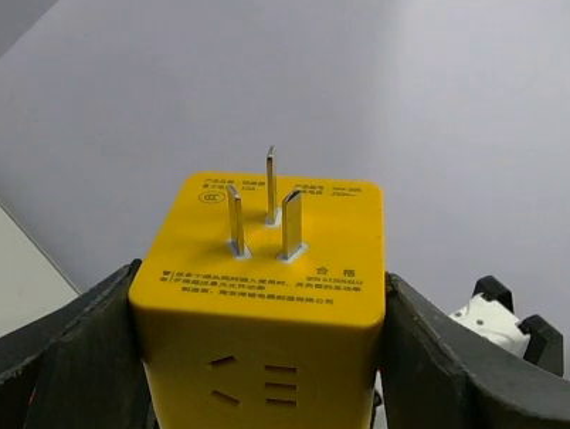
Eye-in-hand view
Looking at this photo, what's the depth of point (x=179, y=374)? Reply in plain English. The depth of point (x=179, y=374) is 13.9 centimeters.
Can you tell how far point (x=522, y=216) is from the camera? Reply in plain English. The camera is separated from point (x=522, y=216) by 83.7 centimeters.
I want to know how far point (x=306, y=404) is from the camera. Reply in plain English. Looking through the camera, point (x=306, y=404) is about 14.0 centimeters away.
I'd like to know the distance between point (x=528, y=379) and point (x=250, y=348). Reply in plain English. As the crow flies, point (x=528, y=379) to point (x=250, y=348) is 6.7 centimeters.
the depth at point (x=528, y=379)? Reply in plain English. Point (x=528, y=379) lies at roughly 7.9 centimeters from the camera.
